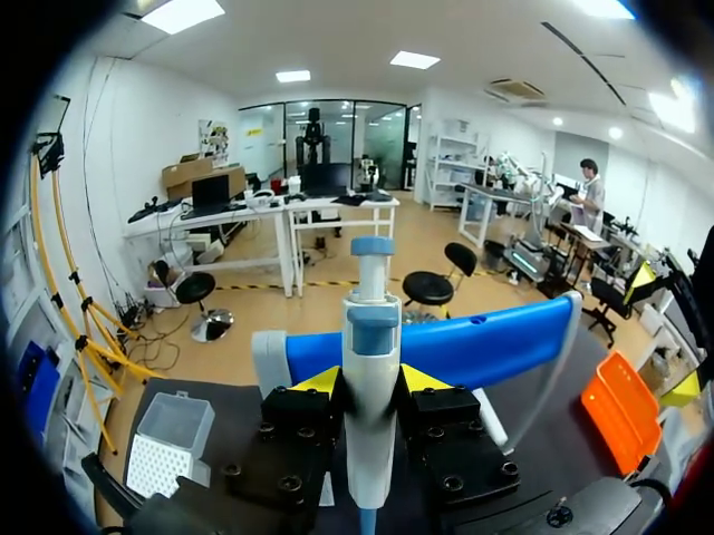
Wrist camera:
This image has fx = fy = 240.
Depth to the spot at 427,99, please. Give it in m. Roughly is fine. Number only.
3.52
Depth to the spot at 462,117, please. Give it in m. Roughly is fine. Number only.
3.63
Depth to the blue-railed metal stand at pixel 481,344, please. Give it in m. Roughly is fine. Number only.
0.16
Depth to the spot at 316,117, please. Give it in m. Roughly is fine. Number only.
2.39
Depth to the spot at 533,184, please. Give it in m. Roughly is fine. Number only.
1.96
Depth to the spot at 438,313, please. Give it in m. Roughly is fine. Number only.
1.72
